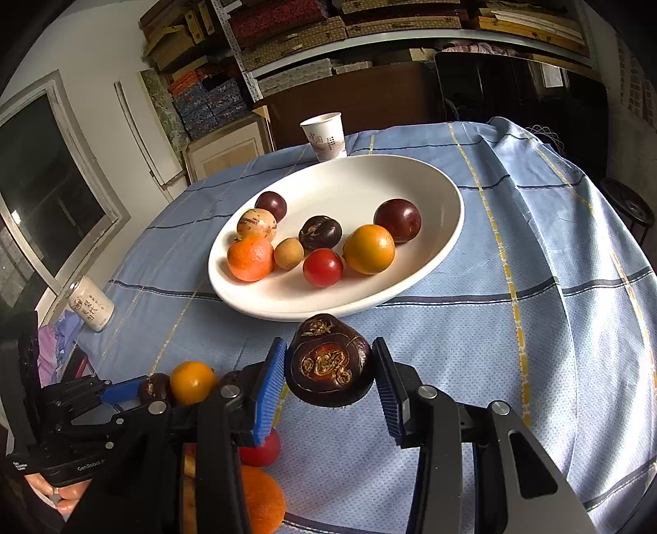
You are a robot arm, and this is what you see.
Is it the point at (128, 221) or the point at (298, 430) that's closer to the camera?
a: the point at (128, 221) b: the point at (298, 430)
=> b
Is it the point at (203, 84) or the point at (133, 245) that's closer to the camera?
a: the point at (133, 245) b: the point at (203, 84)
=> a
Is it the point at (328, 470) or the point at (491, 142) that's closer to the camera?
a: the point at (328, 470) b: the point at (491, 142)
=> a
